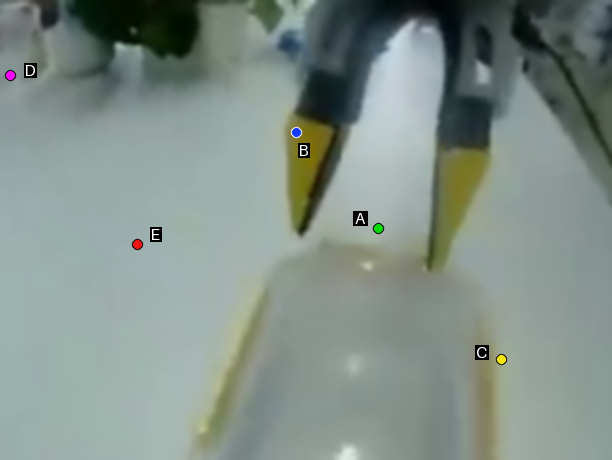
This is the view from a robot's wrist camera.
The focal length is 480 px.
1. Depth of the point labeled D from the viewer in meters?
0.730 meters
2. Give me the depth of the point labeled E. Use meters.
0.361 meters
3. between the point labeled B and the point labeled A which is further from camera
the point labeled A
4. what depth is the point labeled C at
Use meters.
0.281 meters
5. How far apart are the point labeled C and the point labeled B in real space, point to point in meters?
0.194 meters
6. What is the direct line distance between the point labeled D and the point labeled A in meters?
0.745 meters
